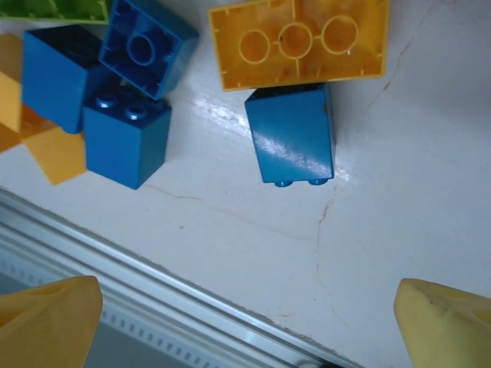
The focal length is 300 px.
What is the direct line distance between the orange brick at pixel [298, 40] and the blue brick at pixel [292, 133] (metres)?
Answer: 0.04 meters.
Grasp planning: width of the blue brick at pixel [292, 133] (metres)?
Answer: 0.03 meters.
Guess how far the blue brick at pixel [292, 133] is from the lens. Measure in metres.
Answer: 0.12 meters.
Estimate how far from the lens the orange brick at pixel [298, 40] is. Measure in metres.
Answer: 0.11 meters.
